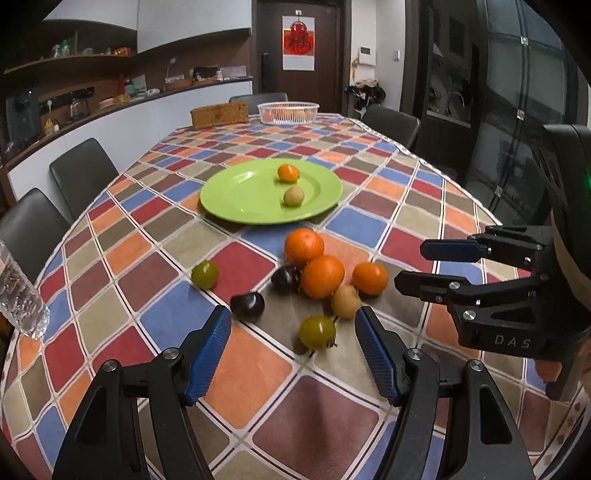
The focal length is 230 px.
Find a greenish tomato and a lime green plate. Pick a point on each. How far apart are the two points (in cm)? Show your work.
Greenish tomato: at (206, 274), depth ~ 20.2 cm
Lime green plate: at (247, 192), depth ~ 34.8 cm
Difference across the image ~ 11.5 cm
Depth difference = 34.8 - 20.2 = 14.6 cm
Straight-line distance = sqrt(difference across the image**2 + depth difference**2) = sqrt(11.5**2 + 14.6**2) = 18.6 cm
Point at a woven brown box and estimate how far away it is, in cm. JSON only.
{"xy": [224, 114], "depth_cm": 82.0}
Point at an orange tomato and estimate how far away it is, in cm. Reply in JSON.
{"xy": [288, 174], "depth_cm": 35.7}
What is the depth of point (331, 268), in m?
0.188
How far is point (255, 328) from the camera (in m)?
0.183
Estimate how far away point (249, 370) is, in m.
0.154
